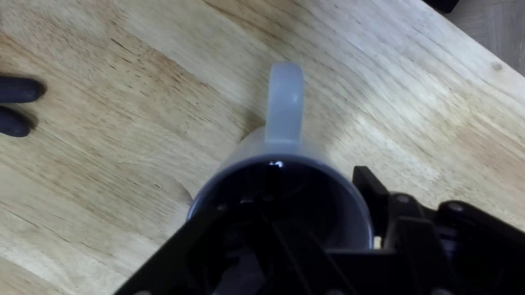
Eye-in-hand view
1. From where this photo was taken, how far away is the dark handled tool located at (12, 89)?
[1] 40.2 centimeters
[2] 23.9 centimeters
2
